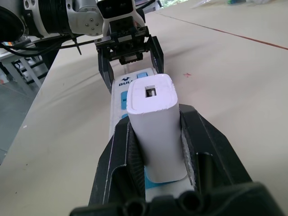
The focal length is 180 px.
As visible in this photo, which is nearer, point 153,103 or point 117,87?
point 153,103

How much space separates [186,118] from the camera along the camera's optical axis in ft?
0.25

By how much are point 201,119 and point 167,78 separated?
1.08 inches

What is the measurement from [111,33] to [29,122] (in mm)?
177

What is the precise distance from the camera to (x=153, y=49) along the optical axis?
22.6cm

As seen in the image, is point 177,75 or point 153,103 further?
point 177,75

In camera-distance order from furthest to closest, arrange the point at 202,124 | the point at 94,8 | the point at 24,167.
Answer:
the point at 94,8 → the point at 24,167 → the point at 202,124

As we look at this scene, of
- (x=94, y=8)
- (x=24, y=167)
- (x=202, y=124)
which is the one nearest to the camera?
(x=202, y=124)

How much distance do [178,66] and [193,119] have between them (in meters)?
0.20

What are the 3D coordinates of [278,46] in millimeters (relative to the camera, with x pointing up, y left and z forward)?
(85, -189, 243)

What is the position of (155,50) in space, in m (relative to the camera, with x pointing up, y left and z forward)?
(0.073, -0.017, 0.224)

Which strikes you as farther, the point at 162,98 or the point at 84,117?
the point at 84,117

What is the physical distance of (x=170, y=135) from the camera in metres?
0.08

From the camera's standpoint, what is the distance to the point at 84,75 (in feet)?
1.13

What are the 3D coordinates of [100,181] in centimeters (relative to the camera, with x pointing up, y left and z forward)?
(-2.6, 1.4, 6.1)

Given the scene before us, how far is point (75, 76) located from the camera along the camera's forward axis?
35.1 centimetres

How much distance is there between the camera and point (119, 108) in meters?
0.16

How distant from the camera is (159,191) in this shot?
9.5 cm

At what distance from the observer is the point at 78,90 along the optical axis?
0.996ft

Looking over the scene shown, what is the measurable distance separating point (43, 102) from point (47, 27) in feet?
0.39

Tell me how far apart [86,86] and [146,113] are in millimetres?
260

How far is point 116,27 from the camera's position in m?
0.22

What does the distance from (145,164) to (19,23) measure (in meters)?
0.29
